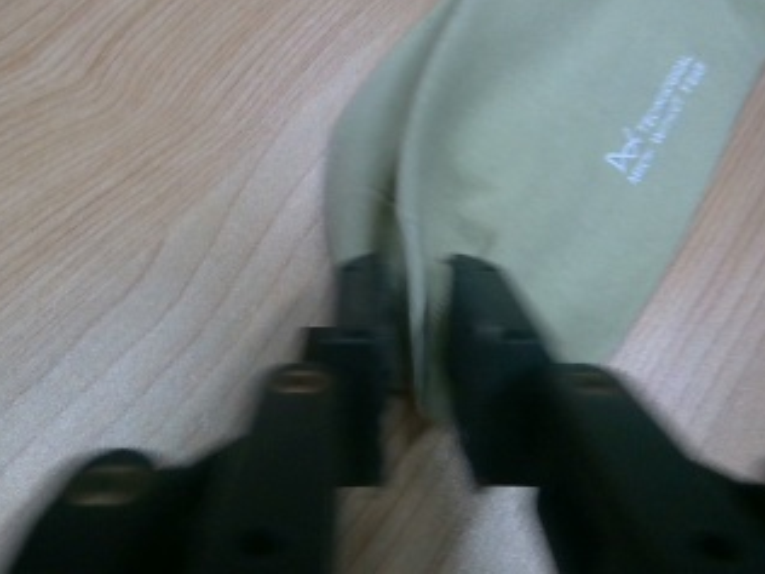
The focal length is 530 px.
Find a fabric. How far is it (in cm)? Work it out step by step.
Position in the image: (659, 119)
Edge pixels: (391, 55), (681, 235)
Size in pixels = √((681 − 391)² + (235 − 55)²) = 341 px
Actual size ≈ 7.9 cm
Depth = focal length × actual size / size in pixels = 530 × 7.9 / 341 = 12.3 cm
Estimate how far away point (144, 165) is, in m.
0.127
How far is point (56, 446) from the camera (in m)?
0.106
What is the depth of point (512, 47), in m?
0.118
